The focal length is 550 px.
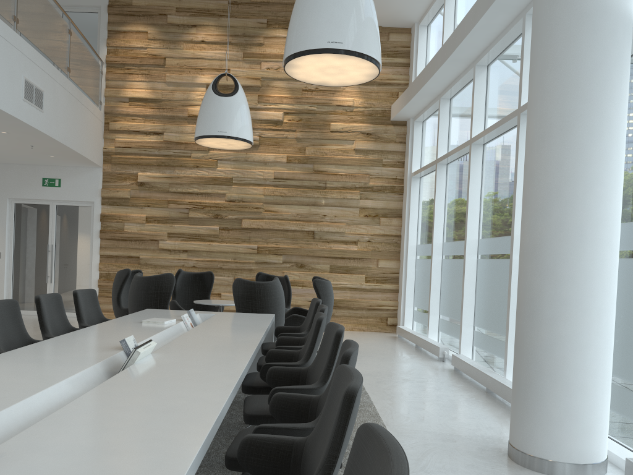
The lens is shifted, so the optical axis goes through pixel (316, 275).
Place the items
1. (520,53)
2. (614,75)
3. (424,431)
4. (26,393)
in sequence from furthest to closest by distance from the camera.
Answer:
(520,53) > (424,431) > (614,75) > (26,393)

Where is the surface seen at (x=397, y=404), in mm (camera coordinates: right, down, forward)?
(802, 1285, 5449)

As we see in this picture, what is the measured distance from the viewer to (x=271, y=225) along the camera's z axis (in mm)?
11112

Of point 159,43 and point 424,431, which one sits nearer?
point 424,431

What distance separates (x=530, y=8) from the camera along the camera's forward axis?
594cm

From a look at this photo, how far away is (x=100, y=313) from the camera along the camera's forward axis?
612cm

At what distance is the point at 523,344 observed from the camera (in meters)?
3.93

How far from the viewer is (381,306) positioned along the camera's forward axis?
1112cm

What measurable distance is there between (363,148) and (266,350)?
6.42 metres

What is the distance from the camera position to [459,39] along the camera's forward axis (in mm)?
7159

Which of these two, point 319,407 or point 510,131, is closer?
point 319,407

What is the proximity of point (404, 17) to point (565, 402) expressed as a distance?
8996 mm

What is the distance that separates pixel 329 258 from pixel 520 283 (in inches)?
286

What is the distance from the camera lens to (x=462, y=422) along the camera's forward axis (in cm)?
494

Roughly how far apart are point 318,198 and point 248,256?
184cm

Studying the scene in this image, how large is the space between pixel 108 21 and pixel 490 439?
427 inches

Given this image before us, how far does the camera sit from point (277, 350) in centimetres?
464

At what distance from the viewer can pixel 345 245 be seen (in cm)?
1113

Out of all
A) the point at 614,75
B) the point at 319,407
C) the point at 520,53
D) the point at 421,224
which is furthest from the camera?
the point at 421,224

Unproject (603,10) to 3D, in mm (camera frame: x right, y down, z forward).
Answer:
(1898, -1749, 3624)

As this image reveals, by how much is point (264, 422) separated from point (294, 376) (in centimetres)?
55

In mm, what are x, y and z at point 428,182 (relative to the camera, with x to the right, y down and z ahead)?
(2091, -1727, 10216)

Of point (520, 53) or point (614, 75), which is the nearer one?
point (614, 75)
